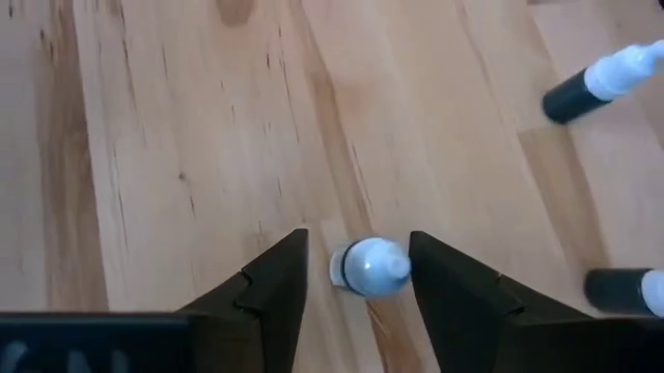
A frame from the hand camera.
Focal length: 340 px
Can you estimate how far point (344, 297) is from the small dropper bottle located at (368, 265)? approximately 0.042 m
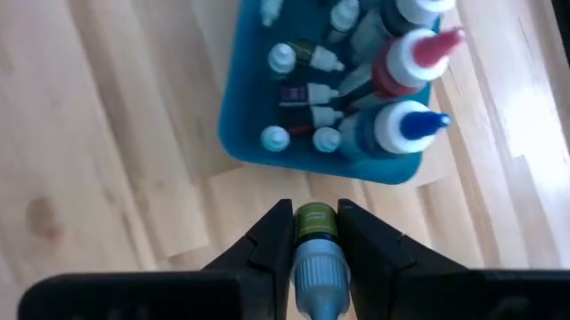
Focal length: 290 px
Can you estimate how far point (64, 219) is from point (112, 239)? approximately 0.037 m
